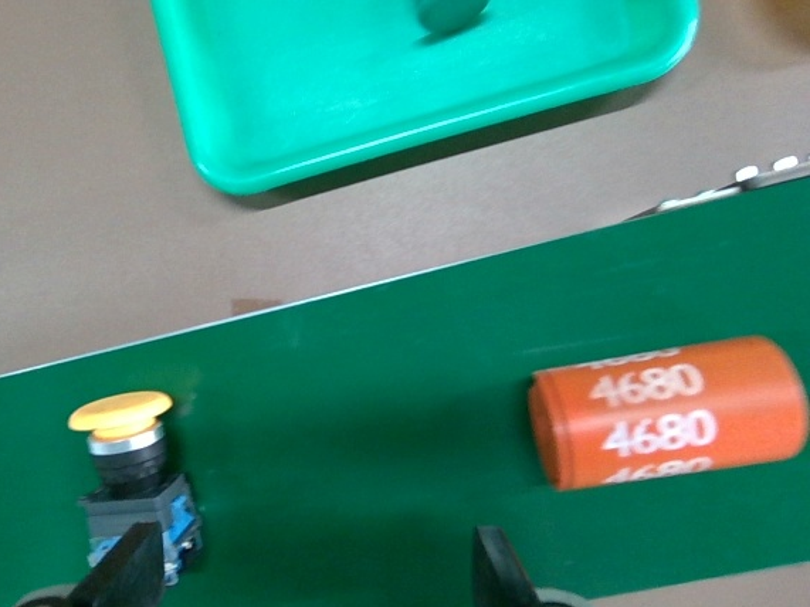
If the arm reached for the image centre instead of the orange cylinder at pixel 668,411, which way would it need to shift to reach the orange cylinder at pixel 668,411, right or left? Right
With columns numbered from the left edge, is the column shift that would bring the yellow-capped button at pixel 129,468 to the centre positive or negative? Positive
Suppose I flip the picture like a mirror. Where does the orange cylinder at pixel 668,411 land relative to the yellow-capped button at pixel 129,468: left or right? Left
